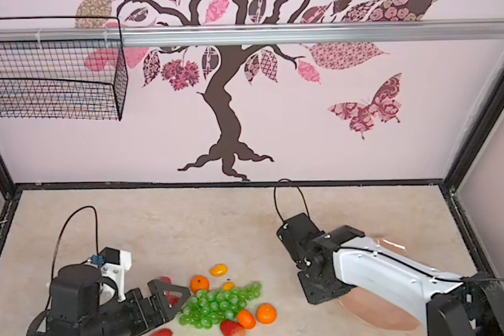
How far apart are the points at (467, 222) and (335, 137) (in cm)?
41.6
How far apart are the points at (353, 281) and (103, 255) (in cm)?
38.2
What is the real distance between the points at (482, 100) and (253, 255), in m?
0.649
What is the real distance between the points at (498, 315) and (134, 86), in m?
0.842
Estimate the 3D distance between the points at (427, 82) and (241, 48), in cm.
44.2
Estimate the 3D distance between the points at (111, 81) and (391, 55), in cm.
60.8
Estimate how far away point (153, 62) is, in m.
1.014
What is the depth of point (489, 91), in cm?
107.8
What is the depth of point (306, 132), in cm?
117.5
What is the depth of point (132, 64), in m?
1.013
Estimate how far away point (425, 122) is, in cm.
116.1
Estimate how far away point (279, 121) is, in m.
1.155
